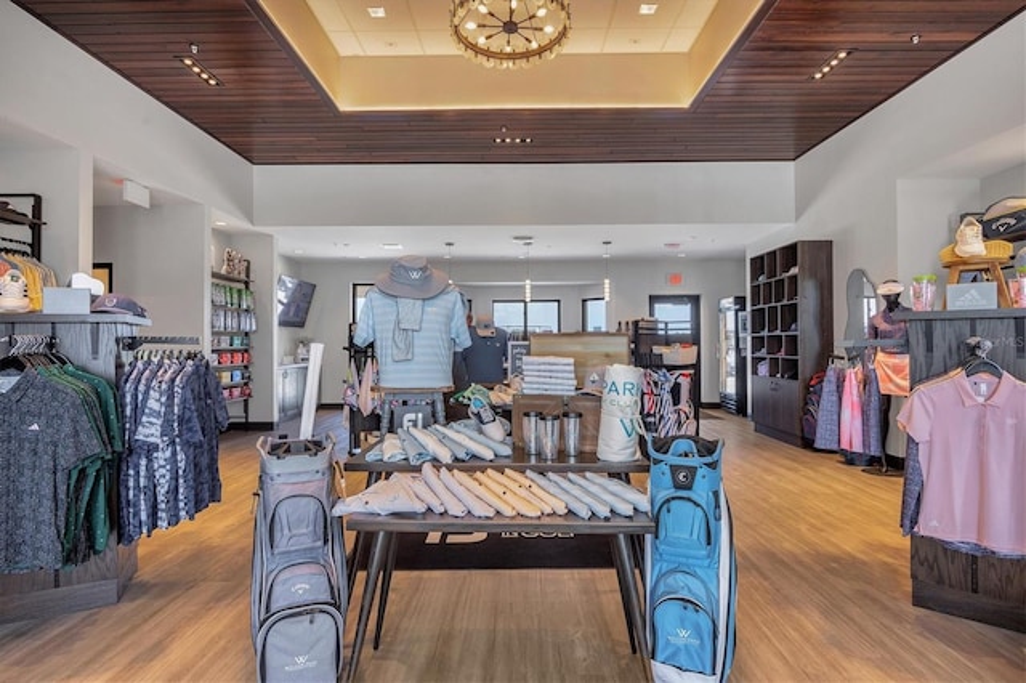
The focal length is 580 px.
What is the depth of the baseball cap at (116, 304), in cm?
313.3
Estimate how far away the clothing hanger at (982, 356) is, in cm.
265.2
